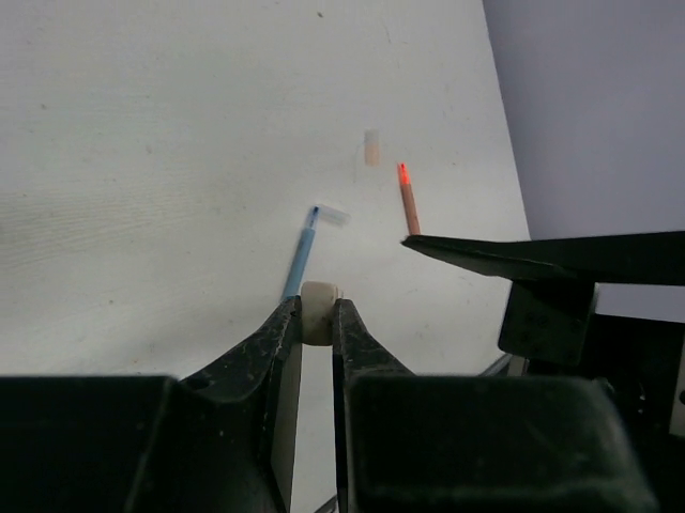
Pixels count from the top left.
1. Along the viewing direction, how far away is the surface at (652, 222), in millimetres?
648 mm
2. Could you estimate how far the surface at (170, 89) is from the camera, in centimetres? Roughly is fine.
33 cm
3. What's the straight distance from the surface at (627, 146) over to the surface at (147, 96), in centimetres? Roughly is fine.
68 cm
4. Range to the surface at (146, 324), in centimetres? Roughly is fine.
31 cm
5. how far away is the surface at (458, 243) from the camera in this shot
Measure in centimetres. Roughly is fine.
20 cm
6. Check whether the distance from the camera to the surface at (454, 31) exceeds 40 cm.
yes
